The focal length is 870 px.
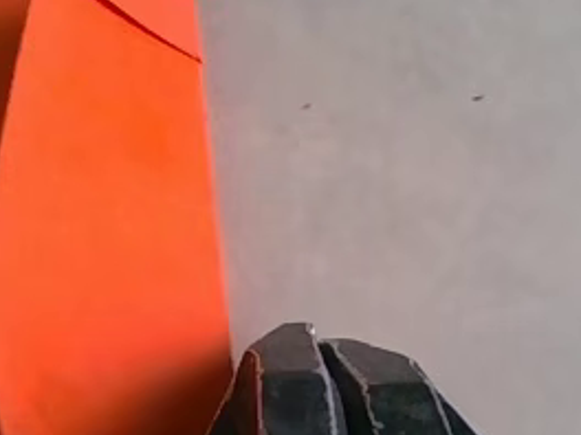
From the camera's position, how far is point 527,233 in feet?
0.409

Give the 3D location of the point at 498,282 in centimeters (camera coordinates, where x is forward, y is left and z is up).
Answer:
(12.0, -2.9, -0.9)

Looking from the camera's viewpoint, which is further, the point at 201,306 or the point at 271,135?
the point at 271,135

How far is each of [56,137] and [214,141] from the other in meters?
0.026

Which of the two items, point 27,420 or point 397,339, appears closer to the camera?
point 27,420

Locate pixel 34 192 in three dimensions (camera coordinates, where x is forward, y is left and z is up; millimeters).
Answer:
(104, 31, 3)

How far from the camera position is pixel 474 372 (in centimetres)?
11.3

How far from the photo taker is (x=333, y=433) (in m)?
0.070

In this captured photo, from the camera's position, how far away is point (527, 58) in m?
0.144

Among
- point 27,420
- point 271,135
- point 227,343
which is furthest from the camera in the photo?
point 271,135

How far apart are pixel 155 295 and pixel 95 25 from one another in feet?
0.154

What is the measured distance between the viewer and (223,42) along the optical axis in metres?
0.143

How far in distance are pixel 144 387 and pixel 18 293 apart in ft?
0.058

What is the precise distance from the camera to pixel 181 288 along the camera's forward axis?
0.360 feet

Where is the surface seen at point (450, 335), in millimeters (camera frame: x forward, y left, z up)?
(115, -21, -16)

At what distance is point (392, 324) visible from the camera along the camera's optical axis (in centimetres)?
11.6

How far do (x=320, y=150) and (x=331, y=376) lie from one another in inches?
2.06

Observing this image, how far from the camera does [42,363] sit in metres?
0.091

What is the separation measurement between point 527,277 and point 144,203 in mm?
54

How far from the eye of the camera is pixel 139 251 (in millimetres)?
110

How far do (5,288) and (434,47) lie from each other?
8.4 cm

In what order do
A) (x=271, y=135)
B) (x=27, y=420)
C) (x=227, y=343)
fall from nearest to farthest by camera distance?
(x=27, y=420) → (x=227, y=343) → (x=271, y=135)
